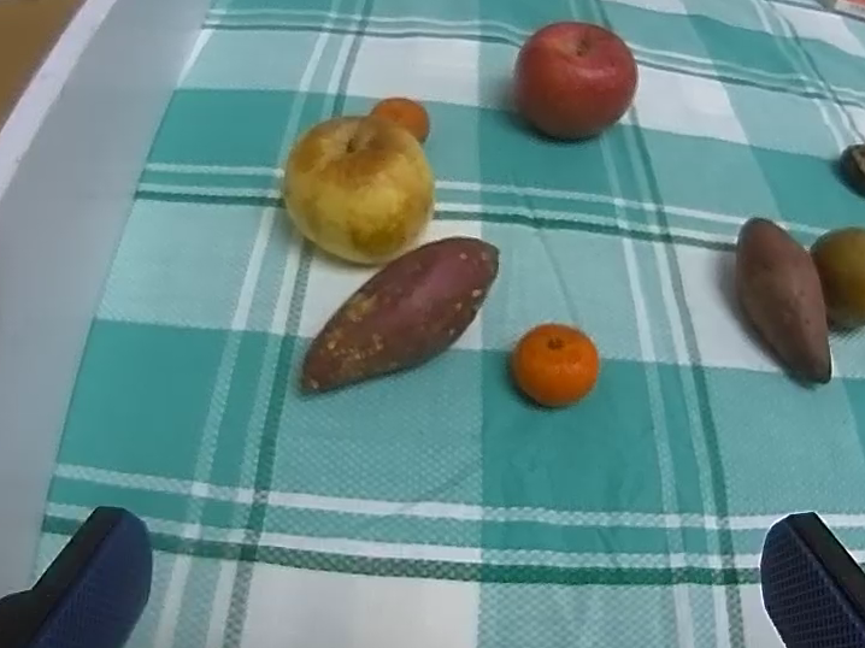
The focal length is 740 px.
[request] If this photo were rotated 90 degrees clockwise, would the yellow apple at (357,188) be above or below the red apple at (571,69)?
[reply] Above.
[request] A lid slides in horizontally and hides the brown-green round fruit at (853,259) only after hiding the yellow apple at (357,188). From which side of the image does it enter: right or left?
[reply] Left.
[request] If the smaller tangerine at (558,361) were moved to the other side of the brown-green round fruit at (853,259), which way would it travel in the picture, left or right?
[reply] Right.
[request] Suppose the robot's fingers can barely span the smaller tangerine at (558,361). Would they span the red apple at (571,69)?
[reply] No.
